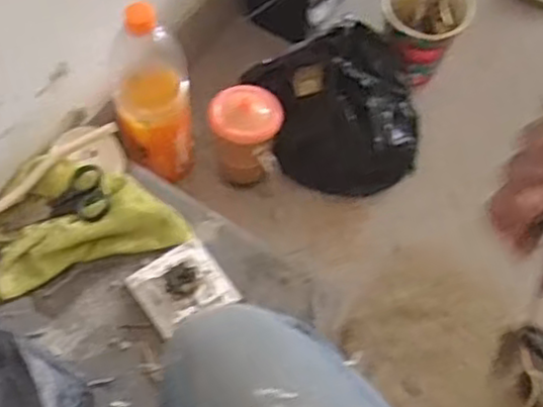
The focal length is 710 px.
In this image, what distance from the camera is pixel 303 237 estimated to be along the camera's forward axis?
86.1 cm

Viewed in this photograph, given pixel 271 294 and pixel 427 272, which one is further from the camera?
pixel 427 272

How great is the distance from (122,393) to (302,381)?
239 mm

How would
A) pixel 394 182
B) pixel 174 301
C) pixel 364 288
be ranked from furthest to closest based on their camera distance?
pixel 394 182
pixel 364 288
pixel 174 301

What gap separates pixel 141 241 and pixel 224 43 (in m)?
0.418

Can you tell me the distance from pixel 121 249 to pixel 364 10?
1.836 feet

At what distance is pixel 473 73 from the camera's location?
0.963 metres

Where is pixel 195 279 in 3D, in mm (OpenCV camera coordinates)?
(-78, 77, 711)

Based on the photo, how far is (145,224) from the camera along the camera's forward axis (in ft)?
2.439

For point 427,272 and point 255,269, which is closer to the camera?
point 255,269

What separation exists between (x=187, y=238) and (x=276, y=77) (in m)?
0.250

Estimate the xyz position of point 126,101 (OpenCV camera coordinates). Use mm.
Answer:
(-162, -112, 787)

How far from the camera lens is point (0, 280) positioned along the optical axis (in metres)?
0.712

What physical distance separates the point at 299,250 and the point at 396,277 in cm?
11.6

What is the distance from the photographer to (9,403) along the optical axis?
57.1 centimetres

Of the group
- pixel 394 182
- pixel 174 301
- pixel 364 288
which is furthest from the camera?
pixel 394 182

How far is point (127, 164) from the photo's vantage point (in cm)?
79.6

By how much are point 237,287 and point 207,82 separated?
44.3cm

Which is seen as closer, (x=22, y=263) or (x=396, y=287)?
(x=22, y=263)

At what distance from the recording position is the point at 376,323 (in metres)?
0.812

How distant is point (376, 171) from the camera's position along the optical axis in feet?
2.938

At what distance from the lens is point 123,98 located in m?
0.786

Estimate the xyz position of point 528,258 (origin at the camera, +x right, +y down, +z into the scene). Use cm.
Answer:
(12.1, 2.7, 35.0)
